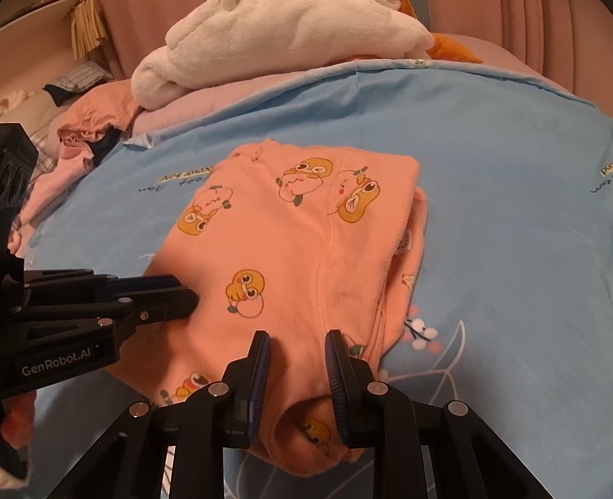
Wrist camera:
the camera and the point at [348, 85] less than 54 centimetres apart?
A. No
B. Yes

B

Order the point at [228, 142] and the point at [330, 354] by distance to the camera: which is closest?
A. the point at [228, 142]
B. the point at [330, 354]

B

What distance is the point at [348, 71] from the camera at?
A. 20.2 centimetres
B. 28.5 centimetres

B

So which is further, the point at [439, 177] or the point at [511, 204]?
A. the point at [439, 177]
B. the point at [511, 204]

A

